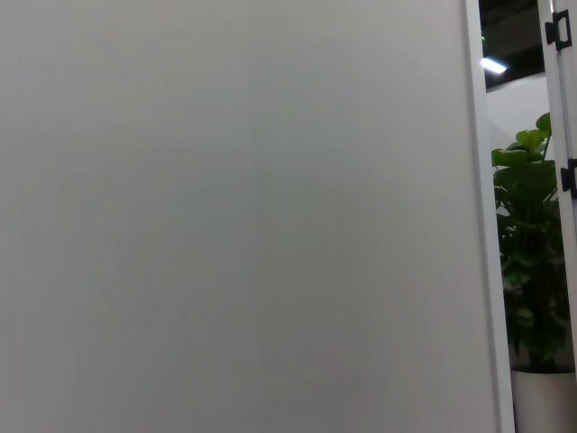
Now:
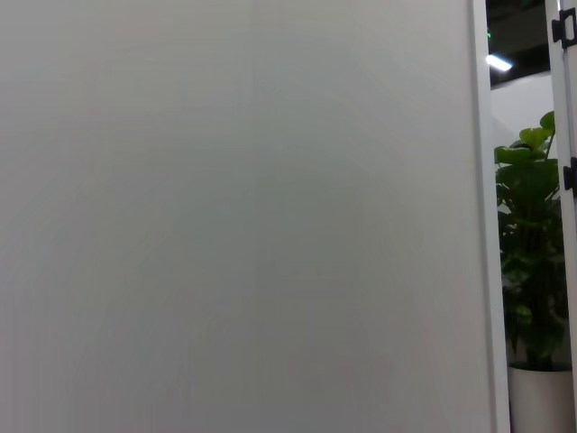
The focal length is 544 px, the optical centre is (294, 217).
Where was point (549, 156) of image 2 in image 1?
[546, 158]
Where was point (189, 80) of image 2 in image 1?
[185, 89]
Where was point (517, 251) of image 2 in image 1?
[517, 253]
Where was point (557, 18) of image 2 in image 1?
[550, 20]
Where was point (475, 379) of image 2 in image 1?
[478, 382]
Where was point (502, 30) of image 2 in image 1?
[496, 33]
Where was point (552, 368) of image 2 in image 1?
[555, 370]
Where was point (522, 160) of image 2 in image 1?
[519, 162]
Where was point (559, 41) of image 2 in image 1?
[553, 43]
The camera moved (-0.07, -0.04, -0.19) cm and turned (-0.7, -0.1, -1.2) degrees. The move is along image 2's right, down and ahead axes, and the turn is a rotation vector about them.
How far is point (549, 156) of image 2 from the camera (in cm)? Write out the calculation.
Match in image 1: (546, 158)
Lens distortion: small
Corrected for the turn = (546, 158) rotated by (0.7, 0.1, 1.2) degrees = (549, 157)
Disparity in y = 157 - 156 = 1 px, too small to triangulate
Estimated depth ≈ 261.8 cm
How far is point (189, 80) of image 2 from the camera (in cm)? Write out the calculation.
Match in image 1: (185, 89)
Lens distortion: small
Corrected for the turn = (185, 89) rotated by (0.7, 0.1, 1.2) degrees = (188, 80)
Disparity in x = 188 - 189 = -1 px, too small to triangulate
Estimated depth ≈ 62.6 cm
